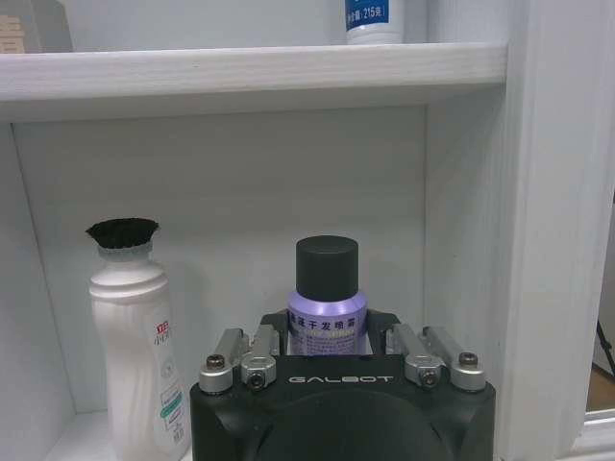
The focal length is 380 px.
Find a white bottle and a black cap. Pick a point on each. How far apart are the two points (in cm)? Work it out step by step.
White bottle: at (146, 393), depth ~ 20.2 cm
Black cap: at (328, 258), depth ~ 19.1 cm
Gap across the image ~ 12.3 cm
Depth gap = 20.2 - 19.1 = 1.1 cm
Total distance = sqrt(gap across the image**2 + depth gap**2) = sqrt(12.3**2 + 1.1**2) = 12.3 cm
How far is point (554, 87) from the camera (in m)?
0.153
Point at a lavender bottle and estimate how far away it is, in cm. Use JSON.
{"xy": [328, 306], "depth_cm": 19.4}
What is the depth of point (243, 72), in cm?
15.4
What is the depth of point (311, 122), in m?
0.245
